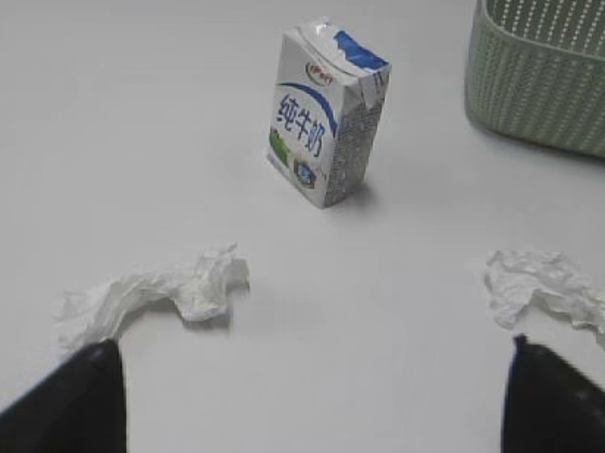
* **range to the white-and-blue packet at pixel (328, 115):** 16.7 inches
* **camera depth of point (15, 233):** 17.1 inches
* **3D dist point (143, 276) to the white-and-blue packet at pixel (328, 115):** 5.6 inches
* **more distant: point (382, 267) or point (107, 0):** Point (107, 0)
* **viewer distance to point (124, 192):** 18.3 inches
